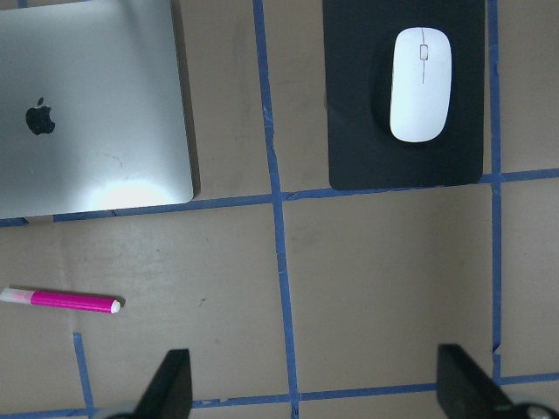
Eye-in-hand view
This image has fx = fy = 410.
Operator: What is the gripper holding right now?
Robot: Nothing
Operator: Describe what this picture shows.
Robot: A tan surface marked into a grid with blue lines holds a closed silver laptop, a white mouse on a black mat and a pink pen, with dark gripper fingers at the bottom edge.
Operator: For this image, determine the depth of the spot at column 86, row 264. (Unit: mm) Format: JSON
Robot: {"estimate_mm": 461}
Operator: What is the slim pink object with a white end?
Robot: A pen or marker
